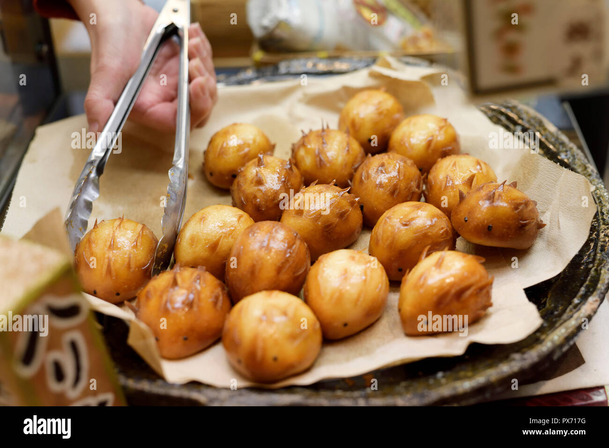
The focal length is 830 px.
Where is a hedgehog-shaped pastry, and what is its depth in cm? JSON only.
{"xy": [497, 217], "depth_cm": 57.3}
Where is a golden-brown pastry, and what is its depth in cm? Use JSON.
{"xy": [271, 336], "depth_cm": 50.0}
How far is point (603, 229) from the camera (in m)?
0.60
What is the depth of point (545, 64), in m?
0.44
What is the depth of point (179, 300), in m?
0.53
